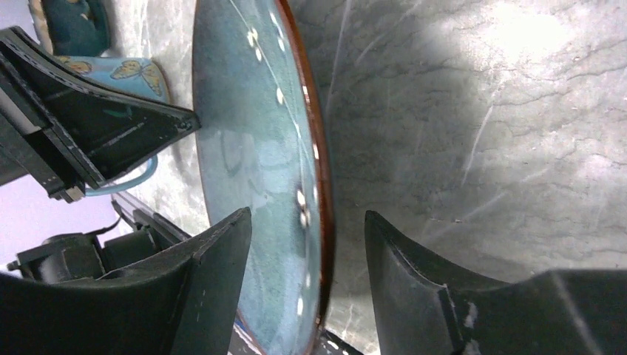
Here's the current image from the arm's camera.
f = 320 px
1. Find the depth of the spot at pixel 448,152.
5.0 inches
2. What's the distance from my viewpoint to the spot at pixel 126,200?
23.1 inches
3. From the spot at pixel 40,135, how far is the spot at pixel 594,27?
10.5 inches
